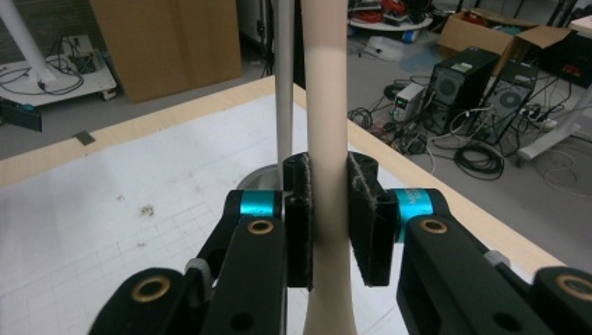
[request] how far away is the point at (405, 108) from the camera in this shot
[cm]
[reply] 165.3 centimeters.
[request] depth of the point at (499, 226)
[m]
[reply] 0.426 meters.
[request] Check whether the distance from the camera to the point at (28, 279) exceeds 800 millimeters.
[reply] No.
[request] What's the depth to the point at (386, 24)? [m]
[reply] 2.594 meters.
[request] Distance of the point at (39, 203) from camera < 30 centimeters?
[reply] No.
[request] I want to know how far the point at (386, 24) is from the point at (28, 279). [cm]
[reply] 283.9 centimeters.
